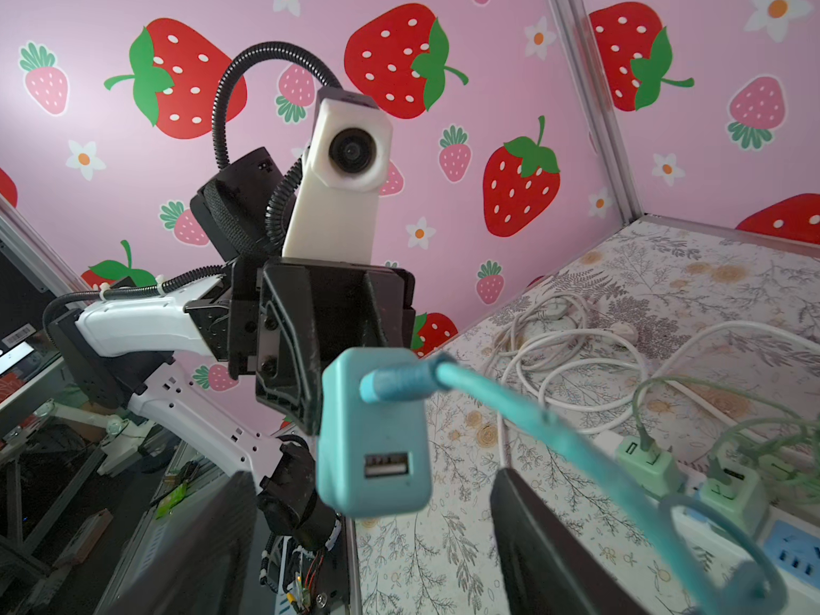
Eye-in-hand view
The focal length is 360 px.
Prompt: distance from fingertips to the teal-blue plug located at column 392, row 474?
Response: approx 15 millimetres

